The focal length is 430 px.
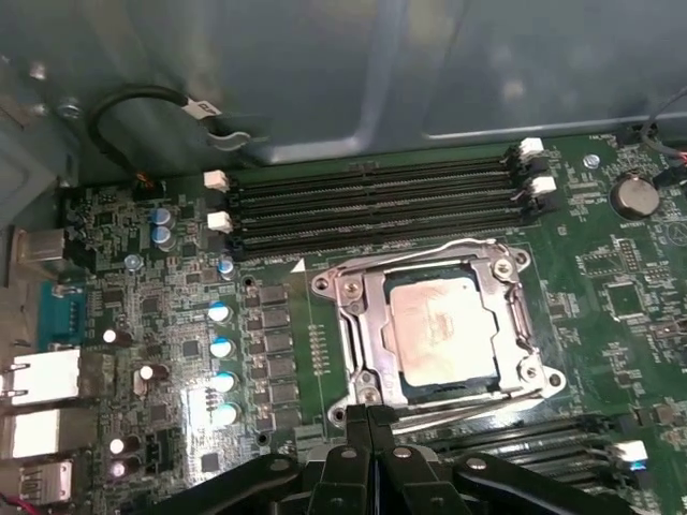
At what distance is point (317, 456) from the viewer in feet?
0.379

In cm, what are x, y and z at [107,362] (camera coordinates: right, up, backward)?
(-9.3, -4.0, -17.0)

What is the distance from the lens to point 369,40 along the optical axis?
149 millimetres

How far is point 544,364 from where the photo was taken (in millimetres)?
186

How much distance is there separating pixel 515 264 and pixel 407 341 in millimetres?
66

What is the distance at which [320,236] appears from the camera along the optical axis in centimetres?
19.5

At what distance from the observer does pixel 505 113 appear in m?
0.198

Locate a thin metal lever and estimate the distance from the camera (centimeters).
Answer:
(494,411), 17.7 centimeters

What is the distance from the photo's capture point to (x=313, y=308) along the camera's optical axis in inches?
7.41

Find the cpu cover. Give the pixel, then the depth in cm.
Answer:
[360,311], 18.5 cm

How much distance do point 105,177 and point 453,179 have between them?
16.4 centimetres

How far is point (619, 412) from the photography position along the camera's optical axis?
0.182 m

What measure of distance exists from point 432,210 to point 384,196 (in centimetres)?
2.3

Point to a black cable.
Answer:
[111, 99]

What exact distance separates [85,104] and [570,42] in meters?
0.181

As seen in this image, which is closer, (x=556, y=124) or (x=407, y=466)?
(x=407, y=466)

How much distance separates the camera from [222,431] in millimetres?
171

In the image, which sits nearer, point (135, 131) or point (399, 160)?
point (135, 131)

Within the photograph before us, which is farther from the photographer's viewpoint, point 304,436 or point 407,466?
point 304,436

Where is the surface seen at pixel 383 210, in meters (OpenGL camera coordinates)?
(0.020, 0.024, -0.201)
